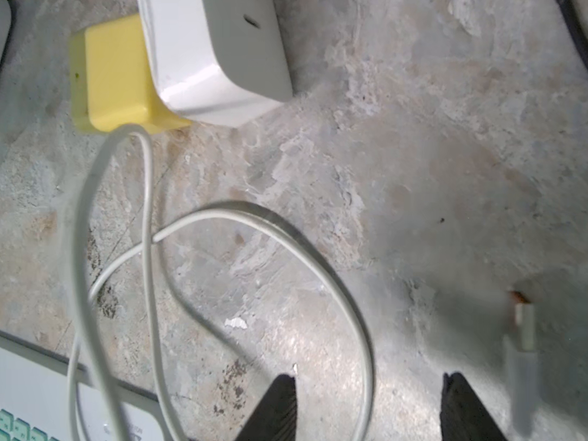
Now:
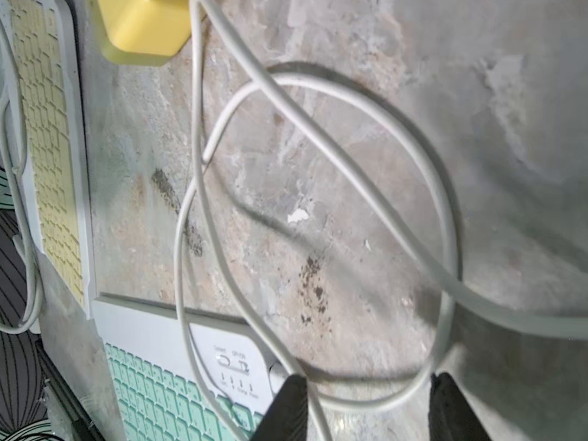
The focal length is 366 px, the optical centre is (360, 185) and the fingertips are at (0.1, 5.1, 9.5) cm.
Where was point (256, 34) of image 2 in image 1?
[238, 165]
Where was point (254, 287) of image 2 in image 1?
[169, 366]
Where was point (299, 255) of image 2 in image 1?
[227, 355]
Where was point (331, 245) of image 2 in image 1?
[262, 357]
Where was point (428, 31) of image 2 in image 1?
[381, 243]
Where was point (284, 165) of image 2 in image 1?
[235, 277]
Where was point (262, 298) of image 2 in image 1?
[175, 379]
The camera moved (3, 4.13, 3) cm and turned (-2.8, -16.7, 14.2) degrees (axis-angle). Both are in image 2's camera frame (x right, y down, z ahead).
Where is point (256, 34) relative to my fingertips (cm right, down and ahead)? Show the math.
In image 1: (238, 165)
Lens distortion: small
Without the rotation = (238, 165) rotated by (2.8, 16.7, -14.2) degrees = (345, 165)
Shift in y = 165 − 34 = 131 px
Pixels from centre = 165 − 185 = -20 px
Depth = (focal length × move down − pixels from centre × move ahead) ÷ shift = (366 × 4.13 − (-20) × 3) ÷ 131 = (1511.58 − (-60)) ÷ 131 = 1571.58 ÷ 131 = 12.0 cm
Right of the camera ≈ -3.4 cm
Down from the camera ≈ -4.6 cm
Offset = (right, down, depth) − fingertips = (-3.4, -4.6, 12.0) − (0.1, 5.1, 9.5) = (-3.5, -9.7, 2.5) cm
Between the fingers? no
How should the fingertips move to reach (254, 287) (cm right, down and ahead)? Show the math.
In image 1: (169, 366)
Lens distortion: small
Without the rotation = (169, 366) rotated by (2.8, 16.7, -14.2) degrees = (333, 355)
Shift in x = 333 − 254 = 79 px
Pixels from centre = 333 − 360 = -27 px
Depth = (focal length × move right − pixels from centre × move ahead) ÷ shift = (366 × 3 − (-27) × 3) ÷ 79 = (1098 − (-81)) ÷ 79 = 1179 ÷ 79 = 14.9 cm
Right of the camera ≈ -4.4 cm
Down from the camera ≈ 3.9 cm
Offset = (right, down, depth) − fingertips = (-4.4, 3.9, 14.9) − (0.1, 5.1, 9.5) = (-4.5, -1.2, 5.4) cm
Between the fingers? no
